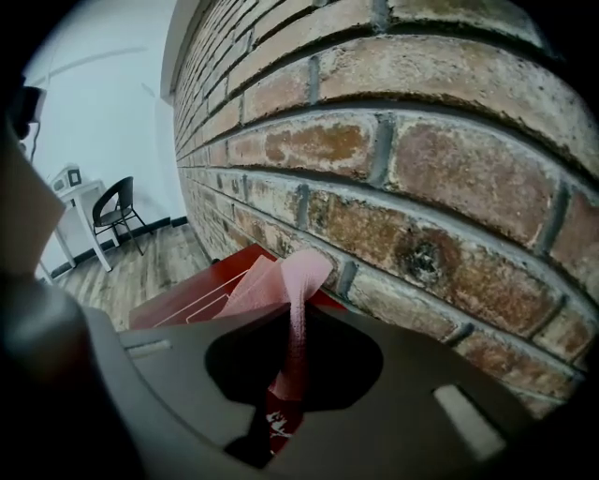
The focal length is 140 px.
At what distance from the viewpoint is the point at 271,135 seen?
0.131 meters

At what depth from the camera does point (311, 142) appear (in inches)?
4.16

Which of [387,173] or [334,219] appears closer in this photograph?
[387,173]

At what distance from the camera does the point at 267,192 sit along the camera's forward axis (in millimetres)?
170

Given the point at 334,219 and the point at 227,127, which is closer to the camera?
the point at 334,219

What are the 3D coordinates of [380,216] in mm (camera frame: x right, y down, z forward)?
(56, -14, 90)

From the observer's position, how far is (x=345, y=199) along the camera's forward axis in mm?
104

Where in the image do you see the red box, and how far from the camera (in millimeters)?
[188,301], 114 millimeters

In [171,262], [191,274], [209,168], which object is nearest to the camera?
[209,168]

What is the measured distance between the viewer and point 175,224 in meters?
1.366

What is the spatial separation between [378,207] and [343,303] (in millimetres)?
108

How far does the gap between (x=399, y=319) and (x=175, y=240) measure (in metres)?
1.671

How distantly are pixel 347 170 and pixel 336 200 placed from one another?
0.082 ft

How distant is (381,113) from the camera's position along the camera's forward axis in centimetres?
6.4

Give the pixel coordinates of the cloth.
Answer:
(285, 292)

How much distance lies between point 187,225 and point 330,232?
73.23 inches

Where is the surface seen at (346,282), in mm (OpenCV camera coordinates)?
(46, 46, 132)

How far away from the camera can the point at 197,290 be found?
5.02 inches

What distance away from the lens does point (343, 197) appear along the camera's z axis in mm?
105
